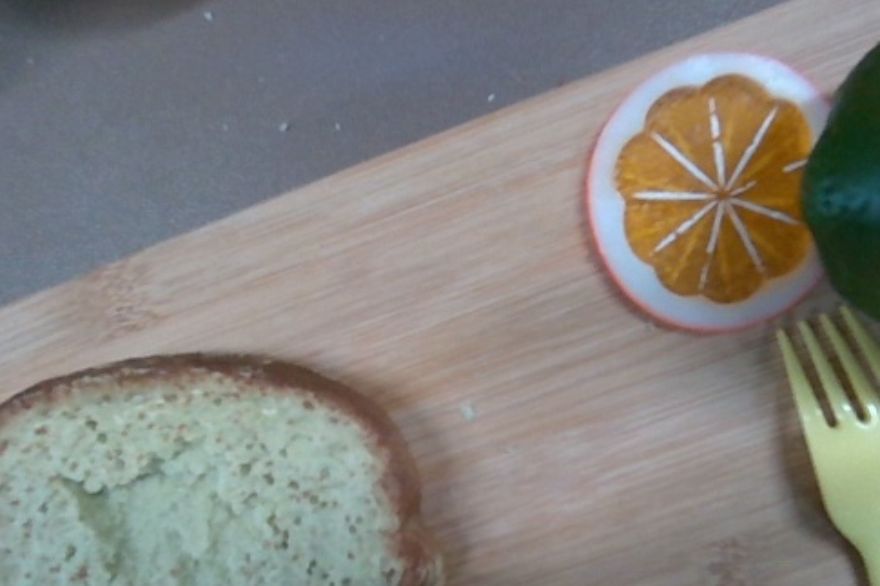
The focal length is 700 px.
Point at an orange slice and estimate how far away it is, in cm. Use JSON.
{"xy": [697, 162], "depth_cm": 15.0}
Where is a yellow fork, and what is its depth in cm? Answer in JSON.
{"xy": [870, 447], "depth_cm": 15.4}
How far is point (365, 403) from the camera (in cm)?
15.9
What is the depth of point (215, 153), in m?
0.171
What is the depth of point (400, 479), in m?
0.153
